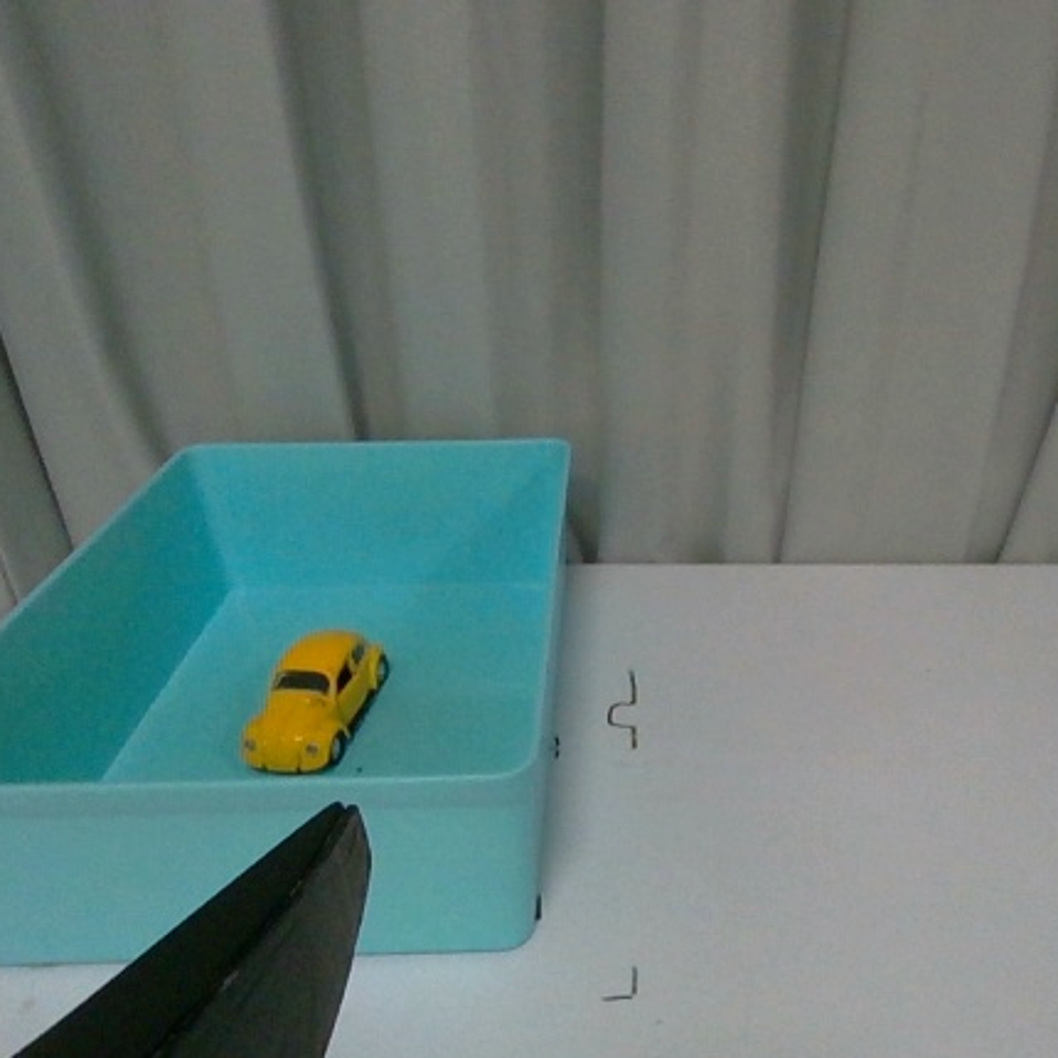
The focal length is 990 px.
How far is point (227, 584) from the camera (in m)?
0.621
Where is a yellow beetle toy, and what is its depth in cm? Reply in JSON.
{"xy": [316, 697], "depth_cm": 47.3}
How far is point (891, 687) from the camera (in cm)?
56.3
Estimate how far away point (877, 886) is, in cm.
43.1
